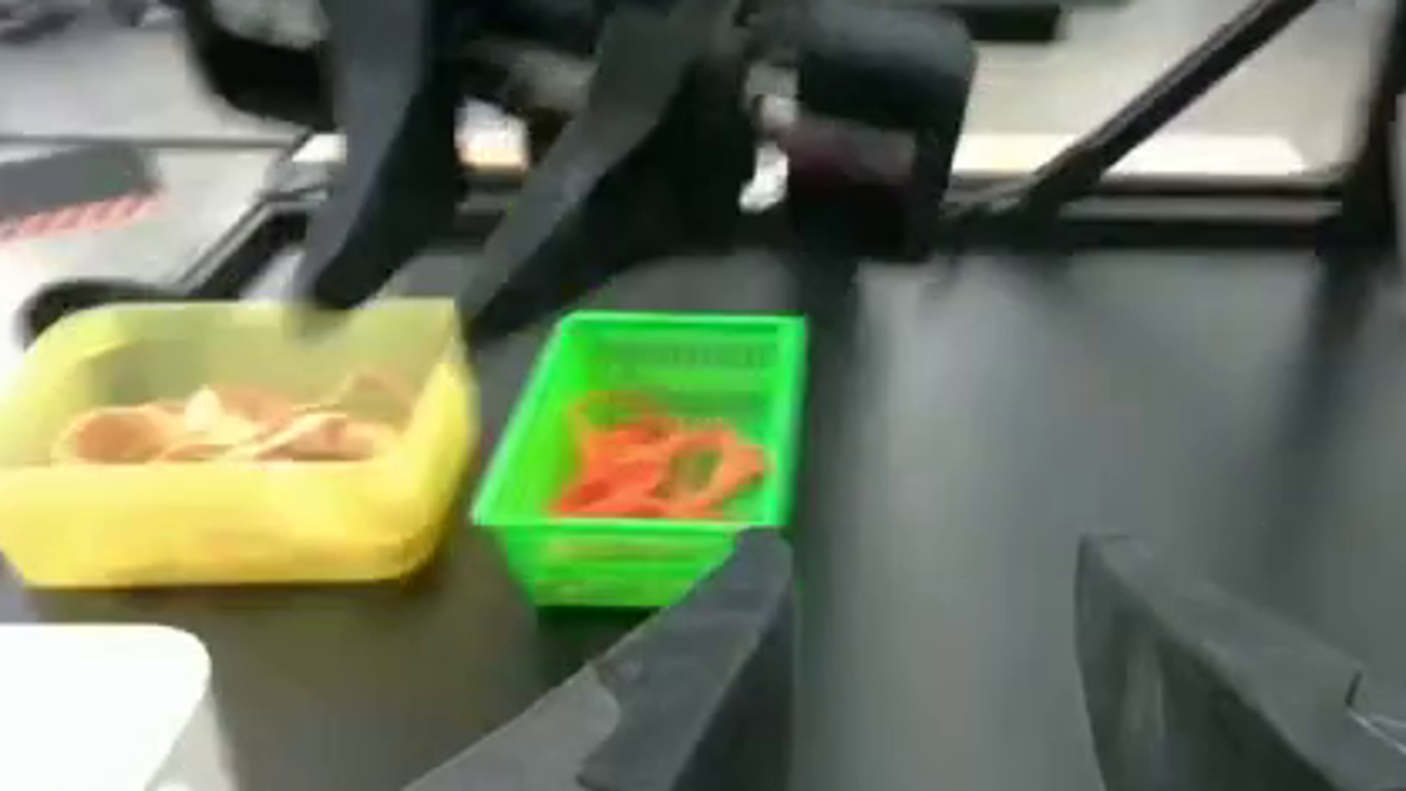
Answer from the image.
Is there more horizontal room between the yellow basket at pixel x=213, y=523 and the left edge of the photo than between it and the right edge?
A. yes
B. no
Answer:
B
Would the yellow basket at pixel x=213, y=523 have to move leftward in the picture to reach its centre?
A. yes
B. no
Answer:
B
